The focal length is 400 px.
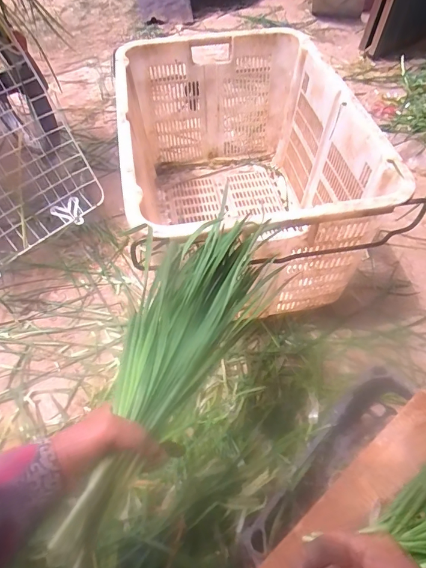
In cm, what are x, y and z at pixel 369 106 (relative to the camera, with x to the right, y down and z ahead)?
(59.7, -68.0, 152.5)

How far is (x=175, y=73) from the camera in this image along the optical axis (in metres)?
1.09

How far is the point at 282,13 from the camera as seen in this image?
6.892 ft

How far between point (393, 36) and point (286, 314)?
1.48m

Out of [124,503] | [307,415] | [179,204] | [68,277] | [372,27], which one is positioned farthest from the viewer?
[372,27]

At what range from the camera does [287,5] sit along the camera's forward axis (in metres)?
2.16

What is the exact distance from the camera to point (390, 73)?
1703 millimetres

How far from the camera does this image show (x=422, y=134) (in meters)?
1.42

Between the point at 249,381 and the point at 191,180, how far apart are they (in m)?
0.68

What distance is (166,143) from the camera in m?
1.25

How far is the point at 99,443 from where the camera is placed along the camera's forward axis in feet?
1.26

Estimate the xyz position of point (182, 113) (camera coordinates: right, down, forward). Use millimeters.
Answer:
(-92, -513, 1197)

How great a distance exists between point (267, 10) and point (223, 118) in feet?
4.19

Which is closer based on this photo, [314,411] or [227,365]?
[314,411]

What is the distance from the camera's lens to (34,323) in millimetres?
954

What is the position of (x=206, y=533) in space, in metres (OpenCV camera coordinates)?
(-0.010, 0.366, 0.599)

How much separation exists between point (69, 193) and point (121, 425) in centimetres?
76.3

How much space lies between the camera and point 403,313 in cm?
99.0

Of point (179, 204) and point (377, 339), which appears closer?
point (377, 339)

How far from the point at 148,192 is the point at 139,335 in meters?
0.61

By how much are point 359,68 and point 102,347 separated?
1.62 m

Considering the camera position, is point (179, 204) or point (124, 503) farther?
point (179, 204)

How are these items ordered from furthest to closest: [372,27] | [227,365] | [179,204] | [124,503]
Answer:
[372,27] → [179,204] → [227,365] → [124,503]
